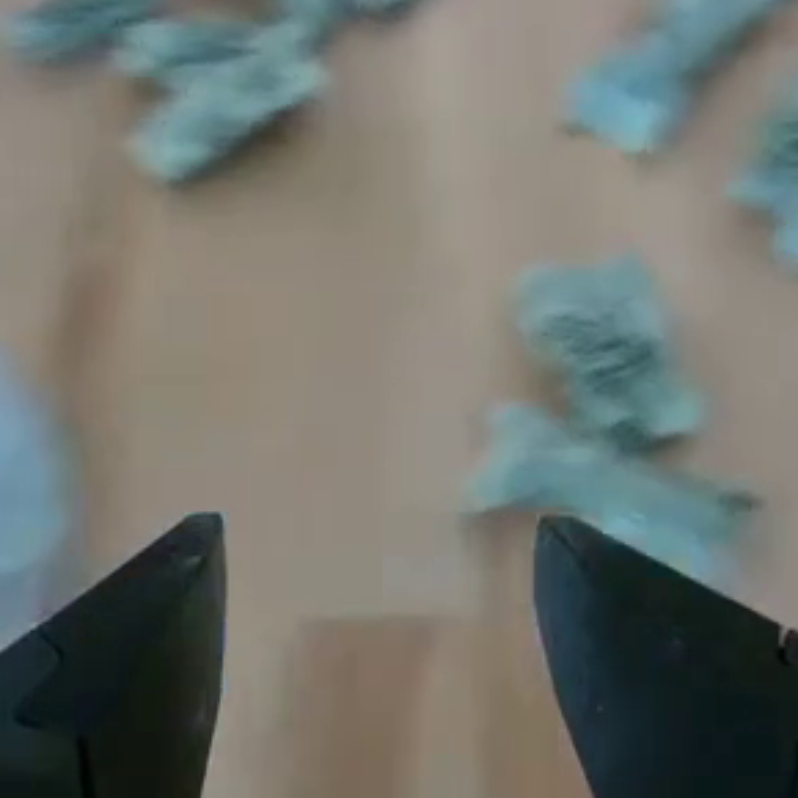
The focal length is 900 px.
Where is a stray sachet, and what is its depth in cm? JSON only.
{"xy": [590, 323], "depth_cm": 20.5}
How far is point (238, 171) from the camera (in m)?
0.25
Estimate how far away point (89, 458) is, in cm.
22.6
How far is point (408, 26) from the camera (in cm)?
25.0
